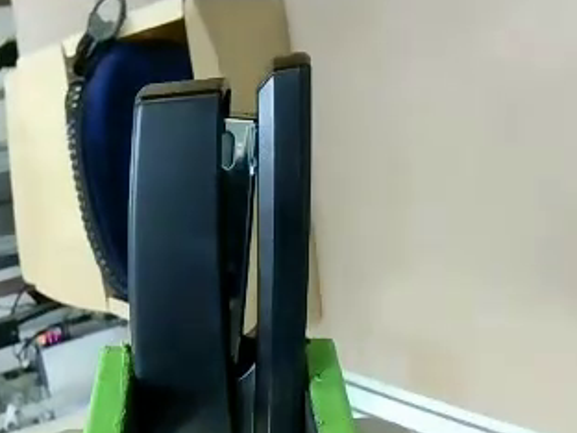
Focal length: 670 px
In this image, the spot at pixel x=546, y=150 is behind the spot at pixel x=167, y=363 by roughly 0.208 m.
Comparing the spot at pixel x=409, y=350 with the spot at pixel x=61, y=315, the nearer to the camera is the spot at pixel x=409, y=350.
The camera is separated from the spot at pixel x=67, y=284 by 0.616 m.
The distance between the lens and the spot at pixel x=302, y=343 is 0.139 m.
The spot at pixel x=557, y=23 lies at roughly 0.323 m from the camera.
